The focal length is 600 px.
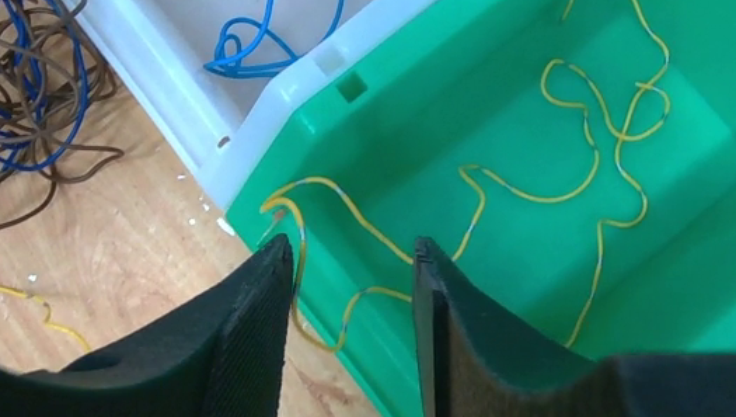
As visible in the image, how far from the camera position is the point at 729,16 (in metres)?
0.188

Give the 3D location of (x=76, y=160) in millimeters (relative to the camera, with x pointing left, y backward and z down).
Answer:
(117, -242, -19)

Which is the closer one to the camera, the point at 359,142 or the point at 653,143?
the point at 359,142

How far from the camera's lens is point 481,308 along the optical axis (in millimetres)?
98

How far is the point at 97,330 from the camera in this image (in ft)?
0.779

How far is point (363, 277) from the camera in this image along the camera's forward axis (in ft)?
0.645

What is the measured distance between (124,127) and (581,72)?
0.183m

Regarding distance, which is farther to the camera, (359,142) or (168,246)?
(168,246)

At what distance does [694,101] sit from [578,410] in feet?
0.737

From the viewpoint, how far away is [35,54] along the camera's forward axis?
21.1 centimetres

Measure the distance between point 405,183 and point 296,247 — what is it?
0.060 m

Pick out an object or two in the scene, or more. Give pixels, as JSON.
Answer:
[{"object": "yellow wire", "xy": [597, 159]}]

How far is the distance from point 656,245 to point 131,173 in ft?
0.675

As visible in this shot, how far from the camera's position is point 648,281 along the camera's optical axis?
20.8 centimetres

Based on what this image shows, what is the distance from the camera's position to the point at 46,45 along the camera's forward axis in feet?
0.784

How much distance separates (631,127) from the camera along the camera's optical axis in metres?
0.230

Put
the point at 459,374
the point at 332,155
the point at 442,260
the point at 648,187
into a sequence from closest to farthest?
the point at 459,374 → the point at 442,260 → the point at 332,155 → the point at 648,187

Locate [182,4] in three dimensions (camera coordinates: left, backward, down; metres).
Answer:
(0.074, -0.237, -0.081)
